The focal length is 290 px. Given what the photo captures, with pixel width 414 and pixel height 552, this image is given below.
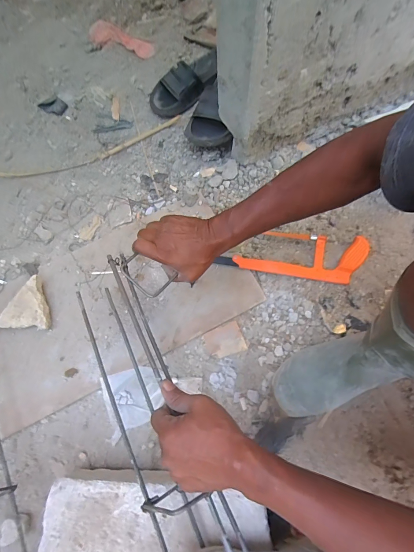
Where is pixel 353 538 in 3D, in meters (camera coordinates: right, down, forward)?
(0.123, 0.221, 0.245)

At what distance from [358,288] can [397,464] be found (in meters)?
0.307

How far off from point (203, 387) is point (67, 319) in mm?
322

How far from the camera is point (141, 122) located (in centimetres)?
80.9

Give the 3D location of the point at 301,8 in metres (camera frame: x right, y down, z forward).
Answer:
(0.132, -0.374, 0.407)

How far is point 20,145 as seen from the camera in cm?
78.0

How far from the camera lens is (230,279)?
0.626 metres

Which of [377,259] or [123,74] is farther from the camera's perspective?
[123,74]

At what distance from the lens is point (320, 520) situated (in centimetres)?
26.0

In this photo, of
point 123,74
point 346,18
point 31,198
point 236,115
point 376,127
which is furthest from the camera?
point 123,74

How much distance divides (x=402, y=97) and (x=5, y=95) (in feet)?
3.532

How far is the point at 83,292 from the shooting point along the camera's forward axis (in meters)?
0.640

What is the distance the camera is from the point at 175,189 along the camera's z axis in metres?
0.737

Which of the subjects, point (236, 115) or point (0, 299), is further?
point (0, 299)

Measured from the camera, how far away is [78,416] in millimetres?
565

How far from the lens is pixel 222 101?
1.950 ft

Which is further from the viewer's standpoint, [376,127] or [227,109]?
[227,109]

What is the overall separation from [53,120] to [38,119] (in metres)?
0.041

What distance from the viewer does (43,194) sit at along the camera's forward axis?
0.736 metres

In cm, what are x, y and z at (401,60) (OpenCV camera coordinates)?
(39.7, -44.1, 59.5)

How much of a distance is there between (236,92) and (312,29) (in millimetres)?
145

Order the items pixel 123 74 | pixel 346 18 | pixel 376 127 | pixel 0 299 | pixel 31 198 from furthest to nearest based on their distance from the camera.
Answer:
pixel 123 74, pixel 31 198, pixel 0 299, pixel 346 18, pixel 376 127

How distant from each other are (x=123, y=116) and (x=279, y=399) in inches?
31.94
